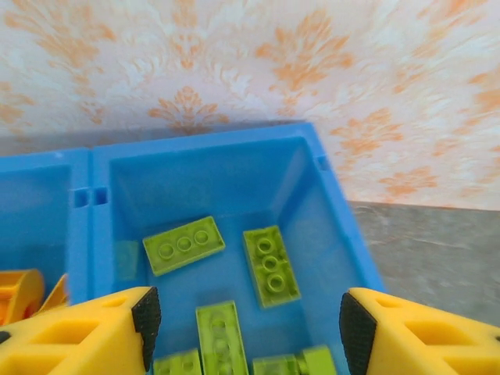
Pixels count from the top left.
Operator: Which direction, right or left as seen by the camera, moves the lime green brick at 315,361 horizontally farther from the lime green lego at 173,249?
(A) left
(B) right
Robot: (B) right
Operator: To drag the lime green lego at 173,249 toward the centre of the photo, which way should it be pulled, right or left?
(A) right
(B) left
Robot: (A) right
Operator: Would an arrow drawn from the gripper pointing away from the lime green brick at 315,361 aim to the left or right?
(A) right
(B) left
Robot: (B) left
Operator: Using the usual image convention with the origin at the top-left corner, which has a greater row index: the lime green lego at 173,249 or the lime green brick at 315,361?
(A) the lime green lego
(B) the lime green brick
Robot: (B) the lime green brick
